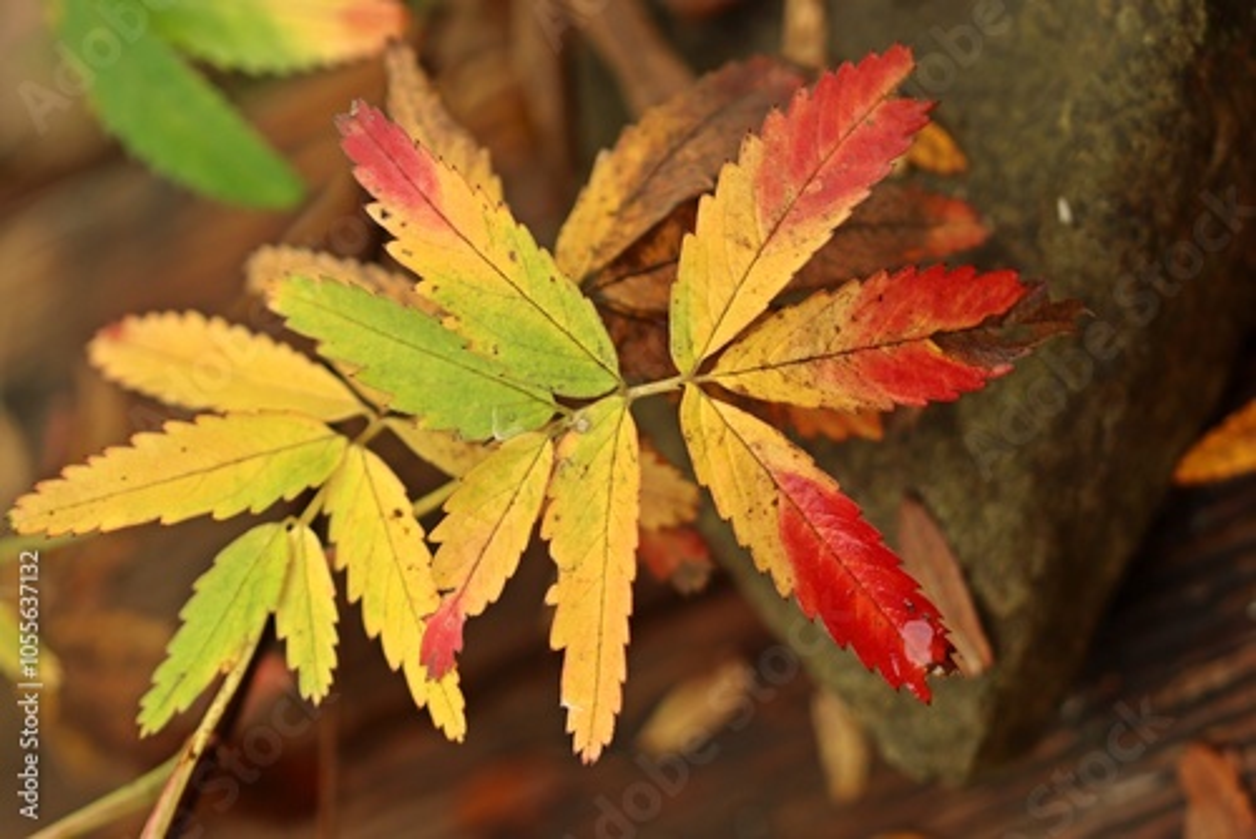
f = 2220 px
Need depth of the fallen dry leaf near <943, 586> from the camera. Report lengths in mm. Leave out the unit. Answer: 303
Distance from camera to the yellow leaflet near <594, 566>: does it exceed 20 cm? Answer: Yep.
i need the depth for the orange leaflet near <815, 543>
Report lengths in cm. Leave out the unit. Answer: 24.7
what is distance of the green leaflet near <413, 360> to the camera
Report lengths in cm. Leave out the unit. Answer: 25.2
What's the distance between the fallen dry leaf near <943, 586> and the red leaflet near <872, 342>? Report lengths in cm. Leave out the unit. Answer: 6.7
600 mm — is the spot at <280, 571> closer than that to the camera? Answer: Yep.
